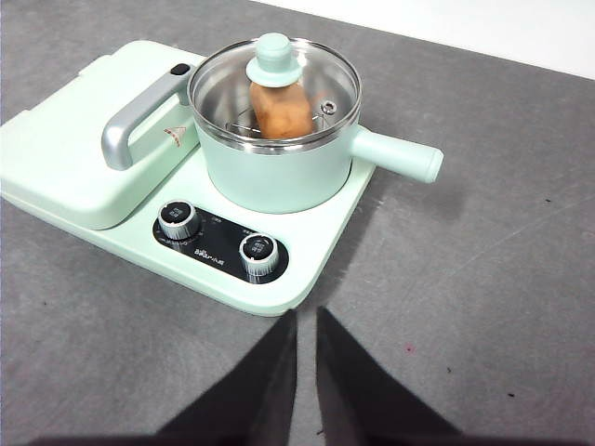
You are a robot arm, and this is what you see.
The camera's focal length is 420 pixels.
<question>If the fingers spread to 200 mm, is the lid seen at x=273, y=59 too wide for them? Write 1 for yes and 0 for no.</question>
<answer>0</answer>
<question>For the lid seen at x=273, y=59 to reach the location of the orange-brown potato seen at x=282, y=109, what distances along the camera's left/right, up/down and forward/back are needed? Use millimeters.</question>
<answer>5 mm right; 33 mm down; 28 mm forward</answer>
